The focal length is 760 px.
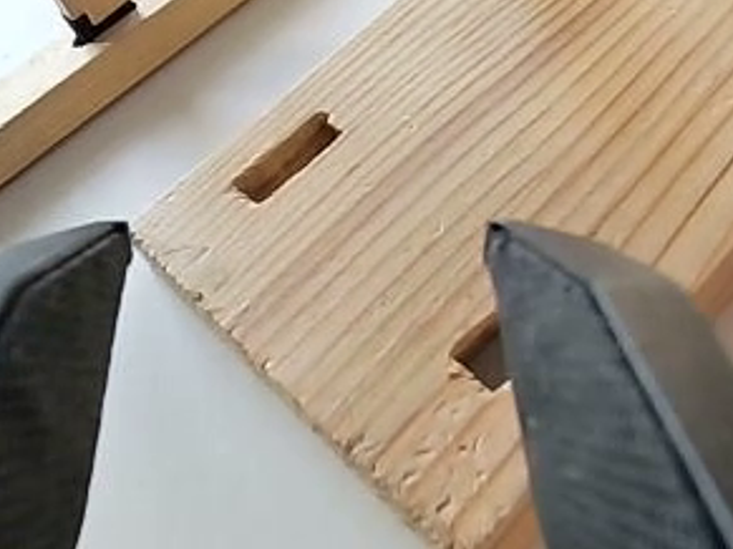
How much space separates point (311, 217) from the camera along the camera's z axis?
0.21 m

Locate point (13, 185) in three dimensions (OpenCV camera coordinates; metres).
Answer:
(-0.129, -0.033, 0.274)

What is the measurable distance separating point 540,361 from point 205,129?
203 millimetres

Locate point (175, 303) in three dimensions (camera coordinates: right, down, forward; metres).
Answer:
(-0.058, 0.008, 0.229)

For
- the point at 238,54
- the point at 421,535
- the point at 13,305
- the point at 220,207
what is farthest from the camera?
the point at 238,54

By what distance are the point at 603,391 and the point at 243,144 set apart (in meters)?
0.18

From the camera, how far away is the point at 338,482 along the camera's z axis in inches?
7.46

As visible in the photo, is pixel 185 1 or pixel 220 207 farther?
pixel 185 1

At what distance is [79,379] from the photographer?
3.37 inches

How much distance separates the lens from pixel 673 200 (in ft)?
0.60

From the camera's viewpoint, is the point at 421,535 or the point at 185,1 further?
the point at 185,1

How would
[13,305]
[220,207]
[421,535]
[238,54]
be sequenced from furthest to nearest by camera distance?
[238,54]
[220,207]
[421,535]
[13,305]

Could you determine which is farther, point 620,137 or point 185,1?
point 185,1

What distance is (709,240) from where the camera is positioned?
17.6cm

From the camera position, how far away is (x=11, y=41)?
0.32 meters

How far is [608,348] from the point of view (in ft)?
0.23

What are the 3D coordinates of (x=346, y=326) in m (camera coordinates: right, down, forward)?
(-0.005, 0.012, 0.189)

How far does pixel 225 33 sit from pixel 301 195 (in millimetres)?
112

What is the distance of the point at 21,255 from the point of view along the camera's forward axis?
0.08 metres

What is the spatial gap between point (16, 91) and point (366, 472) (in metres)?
0.20

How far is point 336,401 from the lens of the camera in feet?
0.59
